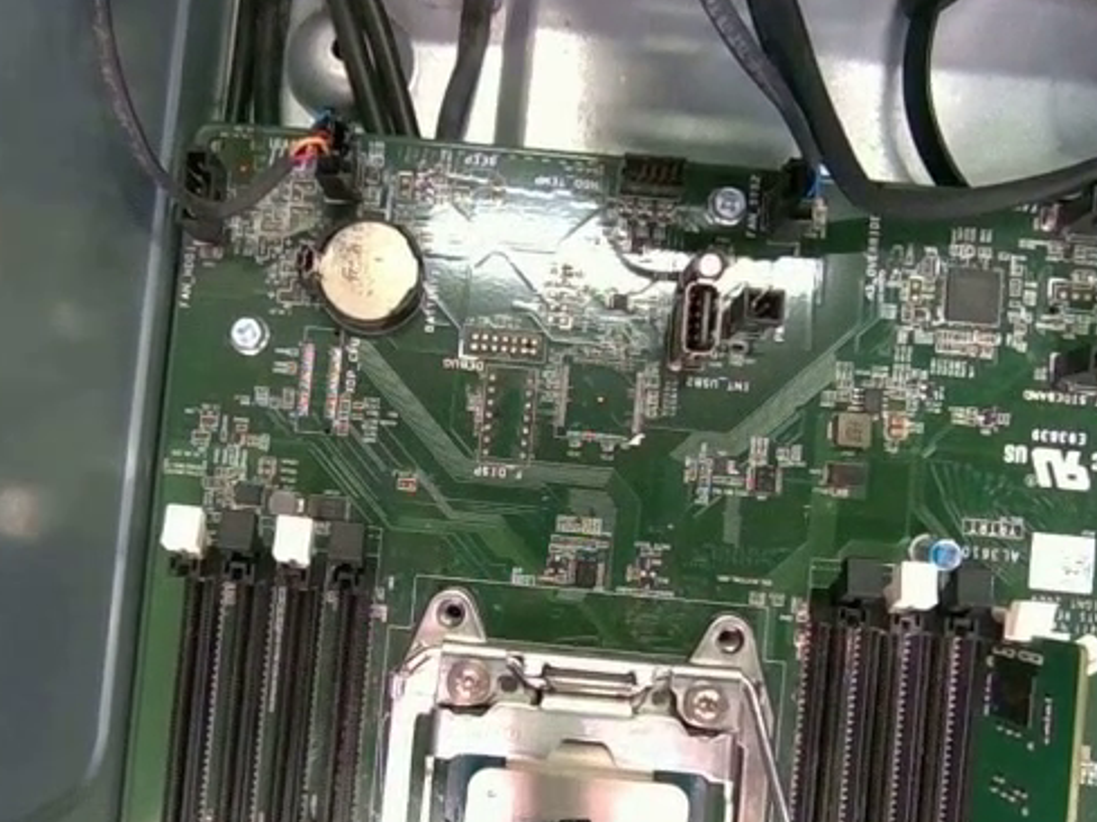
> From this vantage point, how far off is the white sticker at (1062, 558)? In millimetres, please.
179 mm
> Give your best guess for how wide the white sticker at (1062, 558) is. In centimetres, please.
1.3 cm
